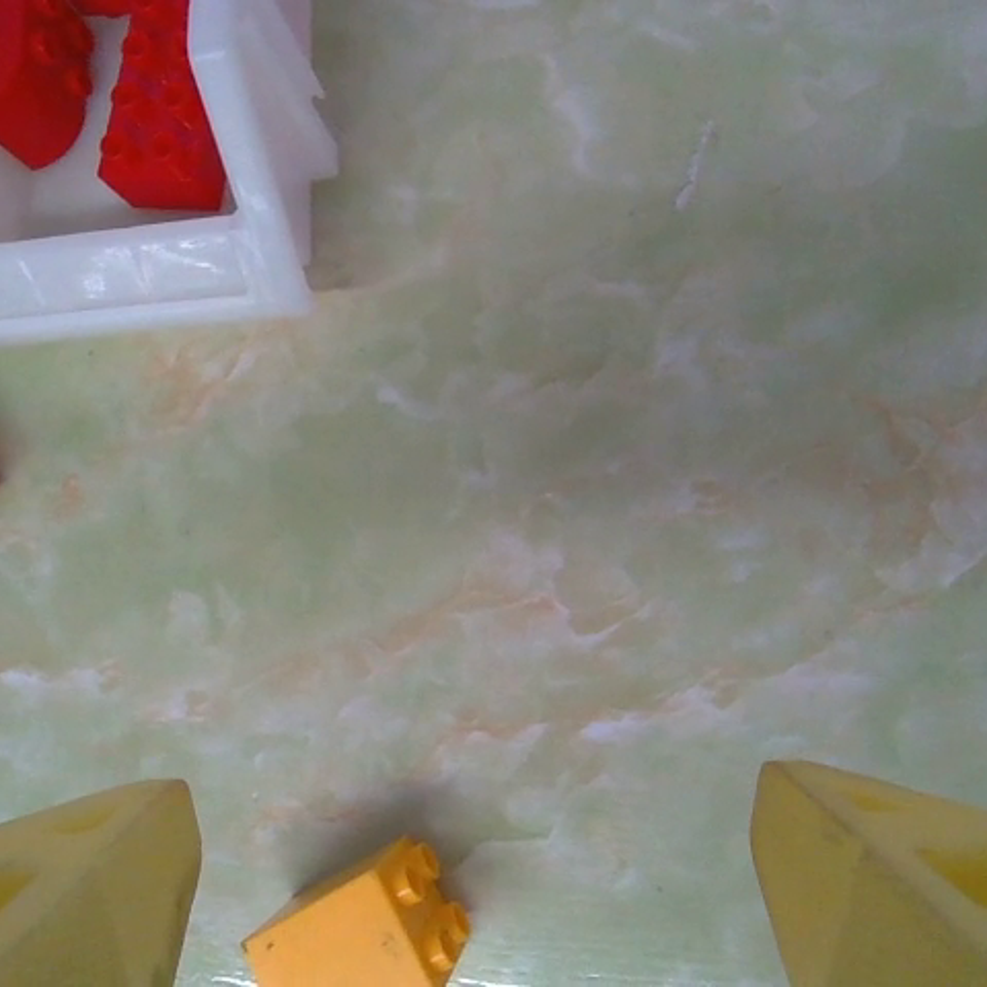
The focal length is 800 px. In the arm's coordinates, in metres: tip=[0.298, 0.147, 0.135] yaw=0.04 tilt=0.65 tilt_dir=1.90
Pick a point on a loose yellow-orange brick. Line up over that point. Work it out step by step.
Loose yellow-orange brick: at (360, 930)
Where the gripper would land: (572, 716)
Offset right in the image ≈ -0.047 m
Offset up in the image ≈ -0.045 m
Image right, in the arm's axes = (cos(yaw), sin(yaw)) = (cos(0.04), sin(0.04)) = (0.999, 0.040)
Image up, in the arm's axes = (-sin(yaw), cos(yaw)) = (-0.040, 0.999)
Move = offset right * image right + offset up * image up = -0.047 * (0.999, 0.040) + (-0.045) * (-0.040, 0.999) = (-0.045, -0.047) m
Target = tip + move = (0.298, 0.147) + (-0.045, -0.047) = (0.253, 0.100) m
Length of the move = sqrt((-0.045)^2 + (-0.047)^2) = 0.065 m
Lined up before the move (within 0.02 m)? 0.065 >= 0.02, so no
